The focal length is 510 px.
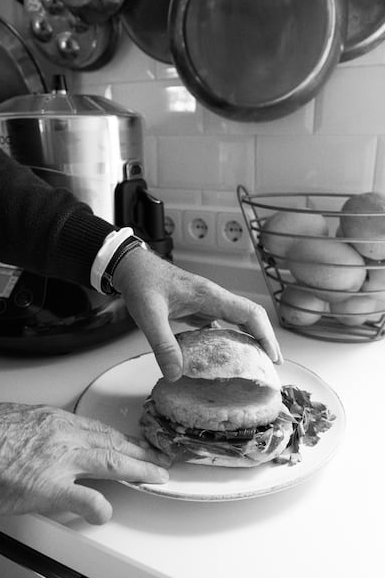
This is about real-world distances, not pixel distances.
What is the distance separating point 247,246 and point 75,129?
0.38 metres

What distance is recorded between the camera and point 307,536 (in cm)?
40

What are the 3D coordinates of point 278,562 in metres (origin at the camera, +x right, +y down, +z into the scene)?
(0.06, 0.20, 0.38)

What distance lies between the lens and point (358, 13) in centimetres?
75

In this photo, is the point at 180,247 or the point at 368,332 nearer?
the point at 368,332

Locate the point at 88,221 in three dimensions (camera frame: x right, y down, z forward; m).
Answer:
(-0.12, -0.08, 0.60)

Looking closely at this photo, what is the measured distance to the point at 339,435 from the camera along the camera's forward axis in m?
0.49

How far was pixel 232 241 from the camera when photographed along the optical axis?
94 centimetres

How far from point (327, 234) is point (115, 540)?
519mm

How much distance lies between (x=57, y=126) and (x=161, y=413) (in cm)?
41

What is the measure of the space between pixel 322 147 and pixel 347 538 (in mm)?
622

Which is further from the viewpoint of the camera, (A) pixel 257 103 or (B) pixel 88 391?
(A) pixel 257 103

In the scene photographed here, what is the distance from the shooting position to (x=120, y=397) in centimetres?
58

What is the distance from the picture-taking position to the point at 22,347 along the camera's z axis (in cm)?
69

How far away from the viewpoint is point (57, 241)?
23.7 inches

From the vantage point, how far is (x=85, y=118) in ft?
2.25

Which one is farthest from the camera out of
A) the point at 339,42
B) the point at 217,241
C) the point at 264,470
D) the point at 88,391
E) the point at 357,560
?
the point at 217,241

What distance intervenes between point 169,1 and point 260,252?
1.54 feet

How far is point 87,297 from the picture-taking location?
69 centimetres

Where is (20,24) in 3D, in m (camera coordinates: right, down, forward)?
(-0.36, -0.55, 1.07)

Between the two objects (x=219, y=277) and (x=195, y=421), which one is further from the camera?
(x=219, y=277)

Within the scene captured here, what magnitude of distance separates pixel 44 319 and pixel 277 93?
0.48 m

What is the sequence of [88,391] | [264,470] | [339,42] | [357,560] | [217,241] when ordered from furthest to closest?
[217,241]
[339,42]
[88,391]
[264,470]
[357,560]
